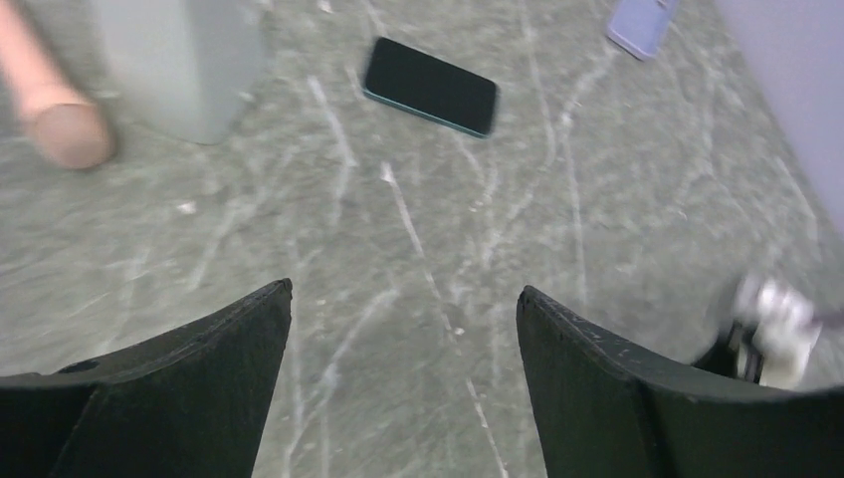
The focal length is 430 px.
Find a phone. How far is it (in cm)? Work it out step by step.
Pixel: (417, 84)
Opposite edges: (368, 64), (494, 113)
Apparent size = √((494 - 368)² + (113 - 64)²) = 135 px
Physical size ≈ 14.1 cm
Depth = focal length × physical size / apparent size = 430 × 14.1 / 135 = 44.9 cm
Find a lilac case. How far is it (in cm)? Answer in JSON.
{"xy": [640, 20], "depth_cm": 58.4}
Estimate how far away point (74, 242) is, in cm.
32.5
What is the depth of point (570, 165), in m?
0.49
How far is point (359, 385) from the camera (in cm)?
36.0
